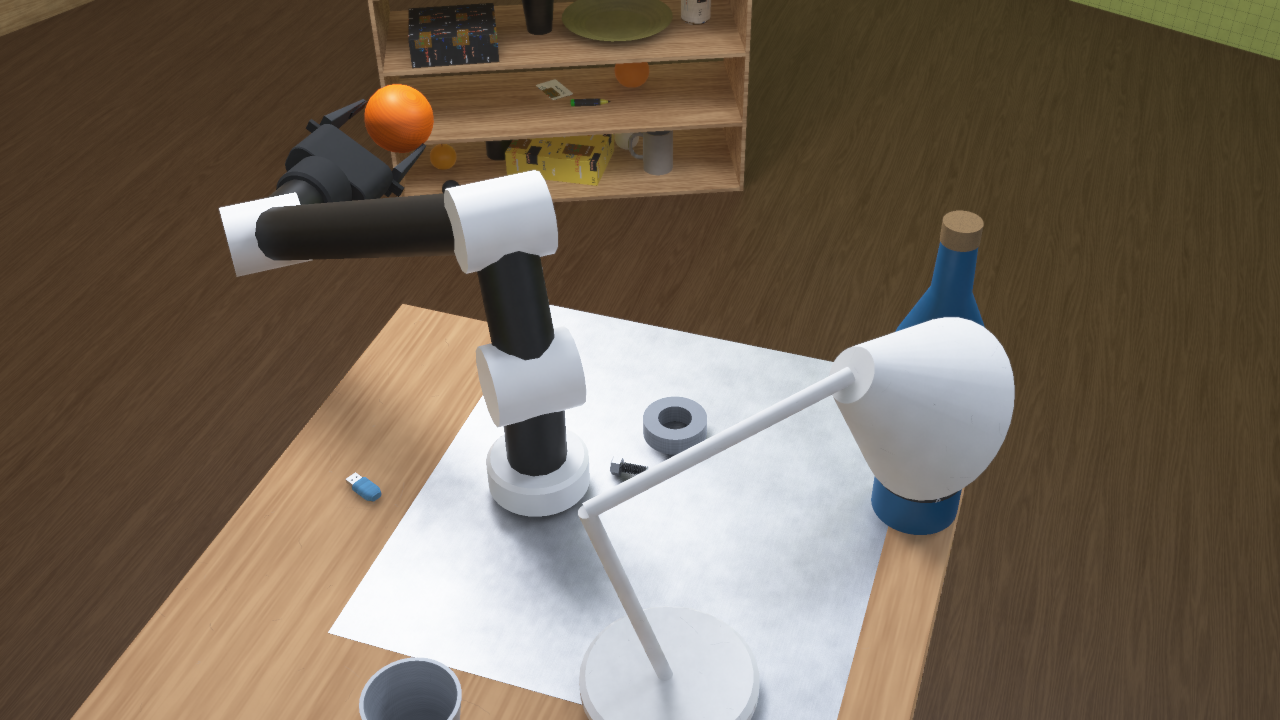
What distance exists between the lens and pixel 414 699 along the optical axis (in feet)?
3.204

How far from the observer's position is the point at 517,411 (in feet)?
3.585

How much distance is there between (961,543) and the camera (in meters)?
2.221

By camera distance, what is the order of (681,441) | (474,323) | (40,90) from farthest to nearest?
(40,90) → (474,323) → (681,441)

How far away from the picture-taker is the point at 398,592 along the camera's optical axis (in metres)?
1.105

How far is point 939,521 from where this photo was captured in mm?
1141

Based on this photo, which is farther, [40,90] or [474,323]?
[40,90]

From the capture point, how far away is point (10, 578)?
2.186 meters

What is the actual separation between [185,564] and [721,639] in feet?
4.695

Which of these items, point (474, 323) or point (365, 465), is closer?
point (365, 465)

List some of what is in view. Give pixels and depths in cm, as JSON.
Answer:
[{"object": "plug", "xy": [364, 487], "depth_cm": 118.7}]

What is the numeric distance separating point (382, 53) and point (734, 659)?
2.085 m

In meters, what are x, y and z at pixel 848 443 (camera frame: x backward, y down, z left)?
(-1.238, 0.078, -0.196)

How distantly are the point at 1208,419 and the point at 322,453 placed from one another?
1.819 meters

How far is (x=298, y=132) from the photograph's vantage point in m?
3.301

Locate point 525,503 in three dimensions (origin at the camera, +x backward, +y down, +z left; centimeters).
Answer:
(-115.5, 12.6, 10.0)

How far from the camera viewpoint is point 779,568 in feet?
3.676

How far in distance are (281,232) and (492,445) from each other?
29.6cm
